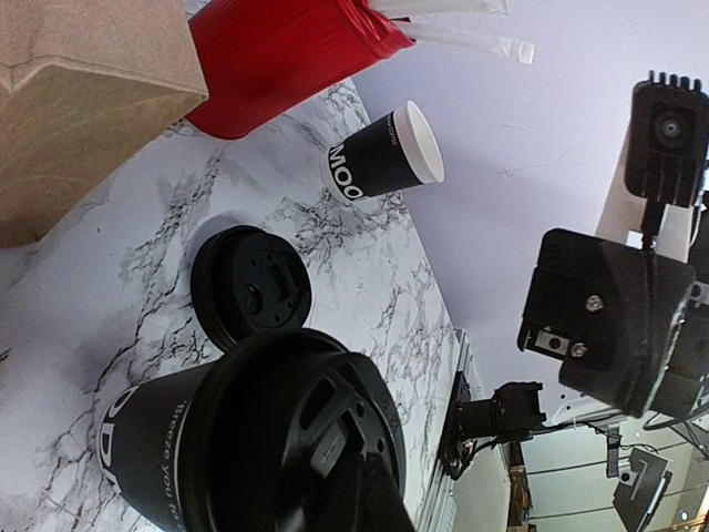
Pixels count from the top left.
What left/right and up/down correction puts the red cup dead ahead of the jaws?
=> 5.6 cm left; 12.6 cm up
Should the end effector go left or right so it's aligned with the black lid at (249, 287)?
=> left
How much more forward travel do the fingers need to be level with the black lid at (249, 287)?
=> approximately 13.3 cm
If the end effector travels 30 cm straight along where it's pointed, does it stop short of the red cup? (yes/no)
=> no
